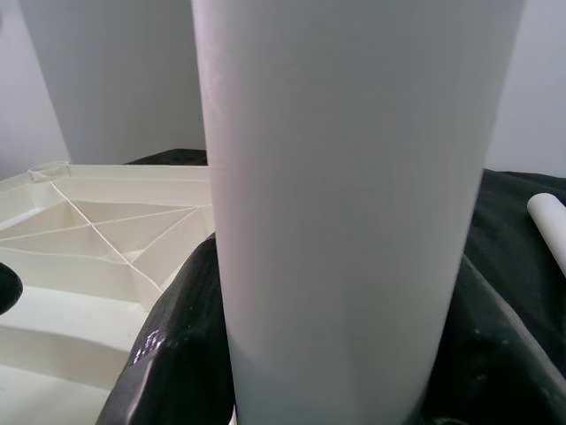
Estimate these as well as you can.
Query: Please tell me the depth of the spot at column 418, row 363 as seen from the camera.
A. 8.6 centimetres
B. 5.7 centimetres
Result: B.
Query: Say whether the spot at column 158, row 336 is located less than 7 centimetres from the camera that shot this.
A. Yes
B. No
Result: A.
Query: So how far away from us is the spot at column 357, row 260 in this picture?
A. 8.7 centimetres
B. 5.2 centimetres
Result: B.
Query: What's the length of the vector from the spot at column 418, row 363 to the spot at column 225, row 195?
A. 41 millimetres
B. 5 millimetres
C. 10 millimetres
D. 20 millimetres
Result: A.
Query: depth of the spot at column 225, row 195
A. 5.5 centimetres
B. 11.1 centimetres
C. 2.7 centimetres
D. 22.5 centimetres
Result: A.
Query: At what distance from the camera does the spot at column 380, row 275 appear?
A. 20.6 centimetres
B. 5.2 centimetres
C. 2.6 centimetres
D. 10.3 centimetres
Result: B.
